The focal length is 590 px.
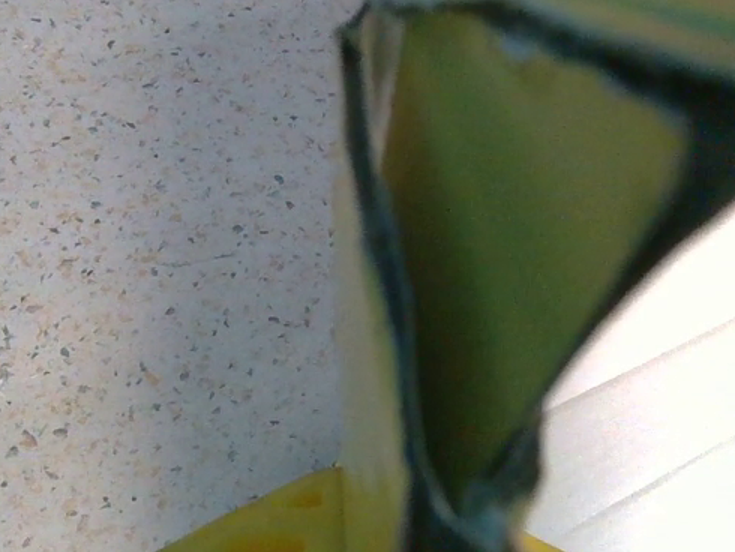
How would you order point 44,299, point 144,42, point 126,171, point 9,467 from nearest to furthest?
point 9,467
point 44,299
point 126,171
point 144,42

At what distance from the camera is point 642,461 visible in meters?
0.189

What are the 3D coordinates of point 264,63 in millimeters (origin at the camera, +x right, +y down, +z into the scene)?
(-44, -90, 249)

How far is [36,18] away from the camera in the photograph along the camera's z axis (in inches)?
9.34

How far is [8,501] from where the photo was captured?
0.171 m

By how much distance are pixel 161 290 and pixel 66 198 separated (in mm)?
50

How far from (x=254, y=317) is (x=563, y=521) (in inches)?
4.78

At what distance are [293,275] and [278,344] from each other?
0.027m

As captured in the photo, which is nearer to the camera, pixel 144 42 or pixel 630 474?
pixel 630 474

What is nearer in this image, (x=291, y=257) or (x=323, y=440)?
(x=323, y=440)

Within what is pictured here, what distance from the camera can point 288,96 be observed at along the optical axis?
24.5 cm

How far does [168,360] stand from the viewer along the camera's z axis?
0.195 metres

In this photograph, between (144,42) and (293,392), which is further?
(144,42)

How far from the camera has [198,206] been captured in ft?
0.717

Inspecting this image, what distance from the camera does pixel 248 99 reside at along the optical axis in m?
0.241

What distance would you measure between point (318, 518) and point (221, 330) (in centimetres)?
13.5

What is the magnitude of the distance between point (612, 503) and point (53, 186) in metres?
0.224

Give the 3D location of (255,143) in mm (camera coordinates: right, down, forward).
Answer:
(-45, -53, 234)

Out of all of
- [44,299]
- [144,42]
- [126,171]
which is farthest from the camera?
[144,42]

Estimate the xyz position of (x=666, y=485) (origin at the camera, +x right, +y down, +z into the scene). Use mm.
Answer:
(101, 70, 195)

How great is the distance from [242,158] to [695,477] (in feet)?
0.656

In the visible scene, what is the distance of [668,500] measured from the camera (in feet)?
0.643

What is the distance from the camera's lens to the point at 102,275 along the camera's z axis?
0.664ft
